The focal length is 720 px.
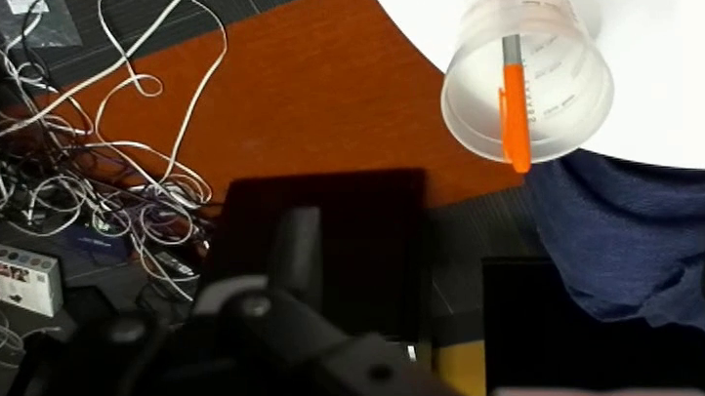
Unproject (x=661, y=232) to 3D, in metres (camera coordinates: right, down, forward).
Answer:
(0.296, 0.033, 0.681)

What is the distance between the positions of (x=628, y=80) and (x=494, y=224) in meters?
1.100

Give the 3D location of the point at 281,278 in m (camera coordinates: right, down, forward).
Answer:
(-0.012, 0.014, 0.128)

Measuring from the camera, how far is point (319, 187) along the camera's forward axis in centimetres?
151.0

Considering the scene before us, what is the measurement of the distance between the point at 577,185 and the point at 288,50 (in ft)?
2.483

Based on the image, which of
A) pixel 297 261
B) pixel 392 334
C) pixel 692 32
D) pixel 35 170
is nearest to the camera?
pixel 297 261

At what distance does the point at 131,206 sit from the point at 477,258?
801 mm

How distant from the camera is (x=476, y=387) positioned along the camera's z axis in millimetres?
1752

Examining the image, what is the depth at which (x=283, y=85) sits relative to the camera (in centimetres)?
136.5

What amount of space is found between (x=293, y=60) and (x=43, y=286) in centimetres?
94.5

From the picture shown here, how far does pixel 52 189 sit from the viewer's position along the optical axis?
1.612 metres

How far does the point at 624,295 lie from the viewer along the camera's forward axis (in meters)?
0.769

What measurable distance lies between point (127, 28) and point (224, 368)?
1311 millimetres

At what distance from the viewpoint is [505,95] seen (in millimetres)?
432

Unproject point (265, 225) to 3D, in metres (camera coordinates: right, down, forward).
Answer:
(-0.177, 0.055, 1.470)

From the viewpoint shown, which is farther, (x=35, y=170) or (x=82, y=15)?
(x=35, y=170)

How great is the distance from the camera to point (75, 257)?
180.7 centimetres

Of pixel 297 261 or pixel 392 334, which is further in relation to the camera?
pixel 392 334

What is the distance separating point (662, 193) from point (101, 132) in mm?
1182

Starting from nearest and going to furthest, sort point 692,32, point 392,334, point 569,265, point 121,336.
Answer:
point 121,336
point 692,32
point 569,265
point 392,334

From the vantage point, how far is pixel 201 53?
1.332 m

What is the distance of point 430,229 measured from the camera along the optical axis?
63.61 inches
